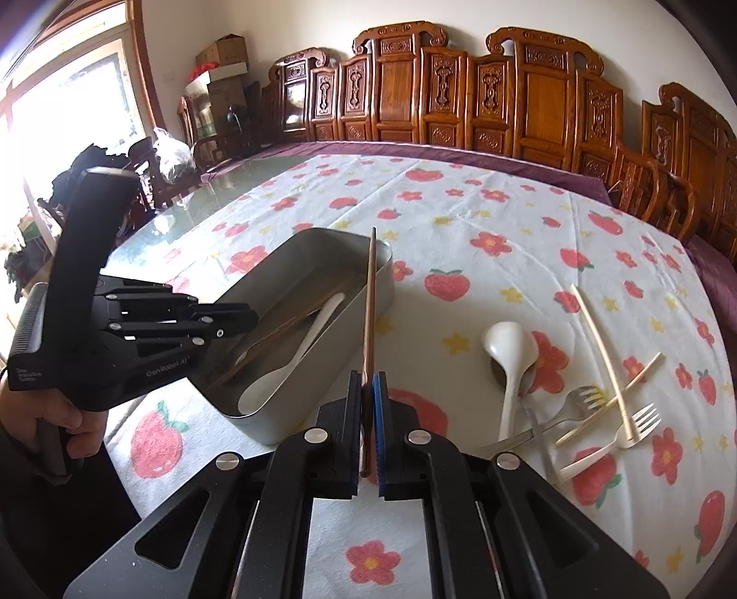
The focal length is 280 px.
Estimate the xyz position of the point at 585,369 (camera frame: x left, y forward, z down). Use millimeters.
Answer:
(-201, 200, 53)

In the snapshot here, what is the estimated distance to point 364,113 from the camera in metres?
1.219

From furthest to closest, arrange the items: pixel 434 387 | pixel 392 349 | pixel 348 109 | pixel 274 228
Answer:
pixel 348 109 > pixel 274 228 > pixel 392 349 > pixel 434 387

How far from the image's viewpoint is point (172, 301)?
6.44 inches

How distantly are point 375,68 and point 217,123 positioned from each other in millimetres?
1101

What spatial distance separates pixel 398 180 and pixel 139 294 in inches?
19.64

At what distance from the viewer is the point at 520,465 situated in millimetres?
62

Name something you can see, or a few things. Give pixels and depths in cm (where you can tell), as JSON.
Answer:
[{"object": "tray", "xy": [322, 368], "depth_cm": 20.8}, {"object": "white fork", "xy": [640, 421]}, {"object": "white ladle", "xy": [509, 350], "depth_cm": 20.4}, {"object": "cloth", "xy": [460, 230], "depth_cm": 37.0}, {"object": "metal fork", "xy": [580, 398], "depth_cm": 16.9}]

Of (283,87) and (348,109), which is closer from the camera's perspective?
(348,109)

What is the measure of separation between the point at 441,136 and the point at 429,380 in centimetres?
125.1

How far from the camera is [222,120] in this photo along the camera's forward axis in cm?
141.4

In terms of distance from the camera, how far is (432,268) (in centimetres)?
31.9

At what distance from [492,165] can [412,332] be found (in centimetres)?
91.8

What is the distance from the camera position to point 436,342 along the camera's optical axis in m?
0.247

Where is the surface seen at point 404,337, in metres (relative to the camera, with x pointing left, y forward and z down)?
(-0.034, 0.255, 0.024)

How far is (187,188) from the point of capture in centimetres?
145.0

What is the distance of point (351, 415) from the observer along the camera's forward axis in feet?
0.304

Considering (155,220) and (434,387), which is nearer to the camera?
(434,387)
